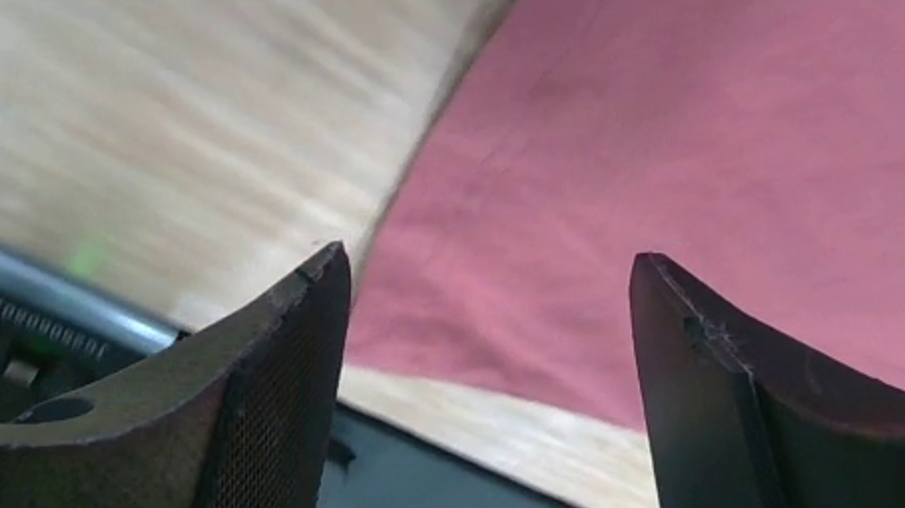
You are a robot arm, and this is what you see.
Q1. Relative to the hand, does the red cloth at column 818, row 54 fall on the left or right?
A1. Right.

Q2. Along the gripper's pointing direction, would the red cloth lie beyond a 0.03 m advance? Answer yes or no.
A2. Yes.

